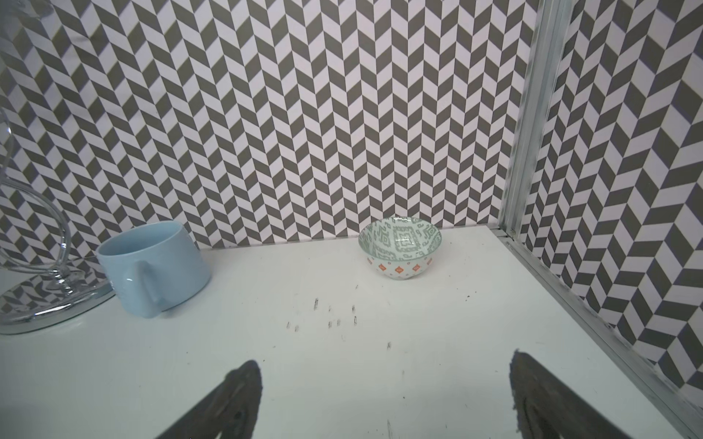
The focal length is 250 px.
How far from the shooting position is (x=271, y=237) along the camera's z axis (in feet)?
1.606

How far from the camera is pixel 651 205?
0.854ft

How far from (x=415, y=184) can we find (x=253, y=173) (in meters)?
0.295

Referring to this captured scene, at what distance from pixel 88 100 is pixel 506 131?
2.211 feet

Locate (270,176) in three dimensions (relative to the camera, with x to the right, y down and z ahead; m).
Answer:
(-0.162, -0.082, 0.440)

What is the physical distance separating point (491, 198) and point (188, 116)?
55.3 cm

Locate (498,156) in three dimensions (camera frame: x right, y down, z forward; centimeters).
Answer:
(25.2, -12.0, 45.1)

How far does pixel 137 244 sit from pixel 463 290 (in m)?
0.471

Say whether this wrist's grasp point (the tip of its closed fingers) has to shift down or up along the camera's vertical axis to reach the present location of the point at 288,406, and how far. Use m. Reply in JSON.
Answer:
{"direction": "down", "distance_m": 0.097}

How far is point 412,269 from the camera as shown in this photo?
330 millimetres

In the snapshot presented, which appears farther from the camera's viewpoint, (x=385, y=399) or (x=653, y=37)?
(x=653, y=37)

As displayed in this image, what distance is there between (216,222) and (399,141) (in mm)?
370

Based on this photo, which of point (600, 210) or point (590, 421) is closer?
point (590, 421)

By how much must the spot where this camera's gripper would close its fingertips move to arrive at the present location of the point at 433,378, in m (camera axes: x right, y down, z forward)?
(0.064, 0.084, 0.139)

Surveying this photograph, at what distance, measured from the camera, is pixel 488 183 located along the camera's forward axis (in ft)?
1.546

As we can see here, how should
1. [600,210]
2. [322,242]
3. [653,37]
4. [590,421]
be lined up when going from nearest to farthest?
[590,421] → [653,37] → [600,210] → [322,242]

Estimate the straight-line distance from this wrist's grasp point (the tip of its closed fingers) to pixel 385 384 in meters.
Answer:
0.162

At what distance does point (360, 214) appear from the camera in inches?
18.92

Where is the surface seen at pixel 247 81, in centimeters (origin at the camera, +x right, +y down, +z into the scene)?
(-17.3, -20.7, 37.6)

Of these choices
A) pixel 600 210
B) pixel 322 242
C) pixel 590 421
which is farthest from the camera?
pixel 322 242

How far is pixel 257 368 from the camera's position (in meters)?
0.093

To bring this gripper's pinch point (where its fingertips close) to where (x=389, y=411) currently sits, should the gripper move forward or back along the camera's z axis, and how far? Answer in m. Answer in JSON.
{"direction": "forward", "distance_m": 0.116}

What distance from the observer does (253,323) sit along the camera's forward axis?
0.981 feet

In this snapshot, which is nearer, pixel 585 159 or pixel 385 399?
pixel 385 399

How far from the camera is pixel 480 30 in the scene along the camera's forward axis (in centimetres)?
36.7

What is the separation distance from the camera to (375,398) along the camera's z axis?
220mm

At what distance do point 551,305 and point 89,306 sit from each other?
0.612m
